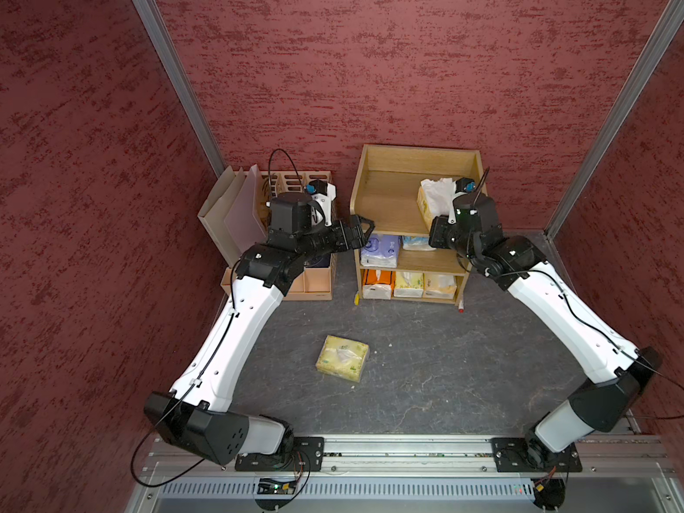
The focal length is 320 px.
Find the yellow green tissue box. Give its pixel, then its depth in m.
(336, 354), 0.856 m
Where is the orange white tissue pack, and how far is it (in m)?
(379, 284), 0.969 m
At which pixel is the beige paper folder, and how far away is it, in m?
(226, 194), 0.893 m
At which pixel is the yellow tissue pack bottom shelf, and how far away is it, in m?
(408, 284), 0.980 m
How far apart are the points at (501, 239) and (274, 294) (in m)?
0.39
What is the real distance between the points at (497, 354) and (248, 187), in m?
0.87
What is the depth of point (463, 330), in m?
0.97
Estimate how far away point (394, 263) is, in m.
0.89
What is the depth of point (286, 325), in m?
0.98
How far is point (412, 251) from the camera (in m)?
0.94
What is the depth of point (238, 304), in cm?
45.3
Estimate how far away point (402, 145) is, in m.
0.97
